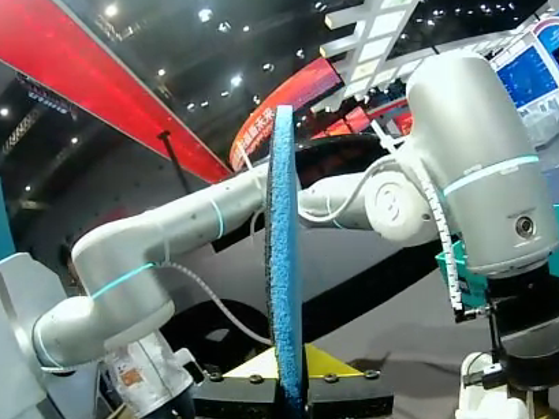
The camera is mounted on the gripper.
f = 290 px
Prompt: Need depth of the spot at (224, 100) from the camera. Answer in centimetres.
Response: Around 647.9 centimetres

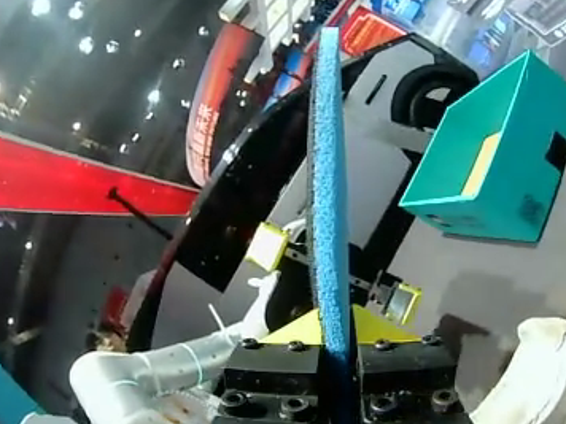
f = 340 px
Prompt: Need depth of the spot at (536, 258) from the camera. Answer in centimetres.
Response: Around 39.0 centimetres

